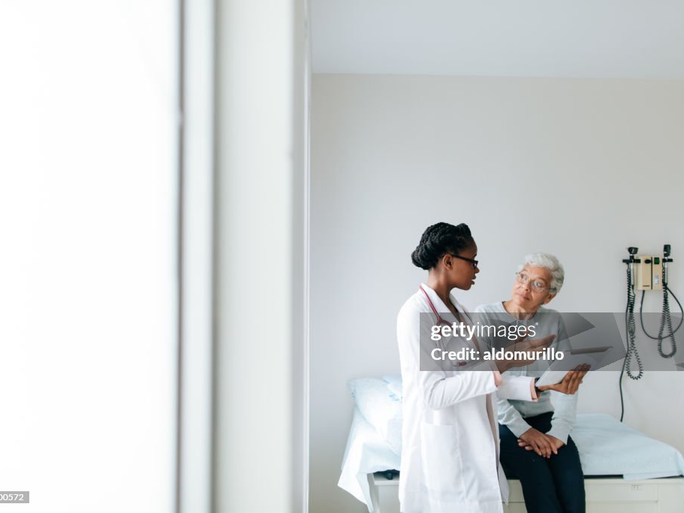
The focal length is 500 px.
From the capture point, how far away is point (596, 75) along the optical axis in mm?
2713

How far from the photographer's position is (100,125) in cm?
34

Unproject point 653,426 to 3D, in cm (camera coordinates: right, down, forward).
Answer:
(170, 93, 272)

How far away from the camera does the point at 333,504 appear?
8.42 ft

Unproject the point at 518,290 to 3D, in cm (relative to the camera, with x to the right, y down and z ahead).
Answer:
(77, 15, 218)

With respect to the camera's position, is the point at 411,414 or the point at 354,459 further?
the point at 354,459

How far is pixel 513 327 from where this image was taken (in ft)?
6.95

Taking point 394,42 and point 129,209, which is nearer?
point 129,209

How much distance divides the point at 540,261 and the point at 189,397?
1.99 metres

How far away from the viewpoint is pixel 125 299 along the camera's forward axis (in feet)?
1.23

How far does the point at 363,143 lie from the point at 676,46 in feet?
5.12

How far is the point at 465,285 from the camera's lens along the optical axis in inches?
70.0

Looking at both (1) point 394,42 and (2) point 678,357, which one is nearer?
(1) point 394,42

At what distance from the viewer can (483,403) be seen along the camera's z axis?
5.48 ft

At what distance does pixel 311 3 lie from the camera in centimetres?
189

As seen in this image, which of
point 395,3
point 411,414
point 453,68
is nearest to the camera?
point 411,414

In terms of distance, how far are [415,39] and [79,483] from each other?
2327 millimetres

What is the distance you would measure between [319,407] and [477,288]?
3.45 ft

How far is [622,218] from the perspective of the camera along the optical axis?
2.74 m

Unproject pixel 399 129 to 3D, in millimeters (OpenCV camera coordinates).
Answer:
(309, -685, 2696)

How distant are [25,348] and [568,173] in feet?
9.47

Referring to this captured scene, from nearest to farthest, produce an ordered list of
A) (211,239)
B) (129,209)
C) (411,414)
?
(129,209) < (211,239) < (411,414)

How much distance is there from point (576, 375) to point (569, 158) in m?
1.44
